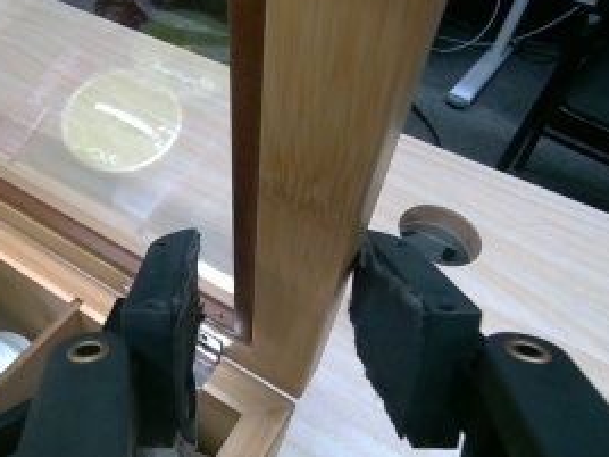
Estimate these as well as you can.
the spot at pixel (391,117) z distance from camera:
6.7 cm
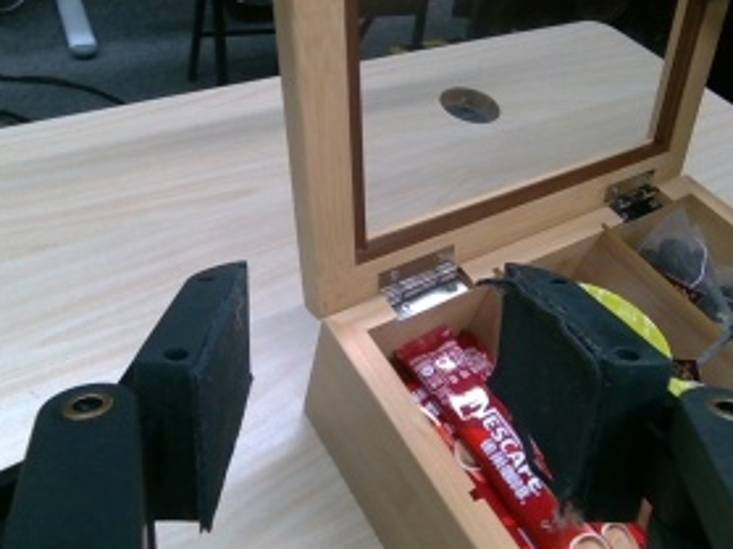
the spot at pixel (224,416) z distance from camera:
8.5 cm
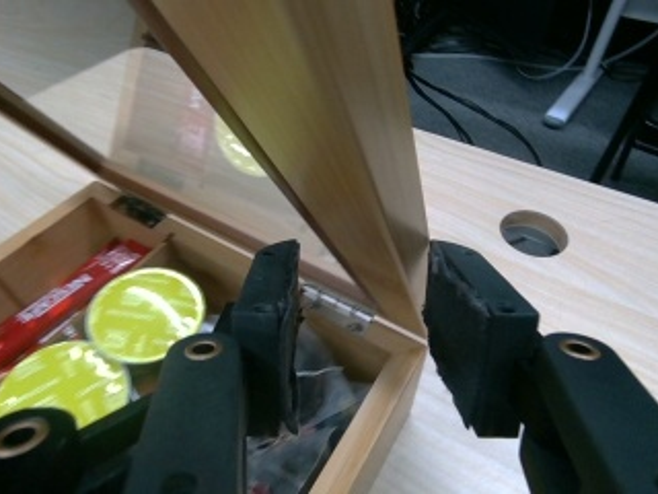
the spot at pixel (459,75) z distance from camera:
178.8 cm
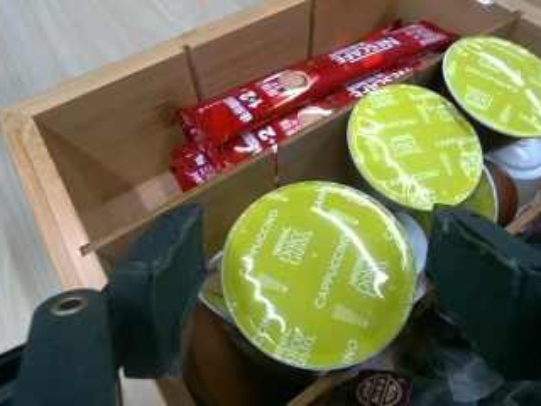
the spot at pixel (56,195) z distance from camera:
12.5 cm
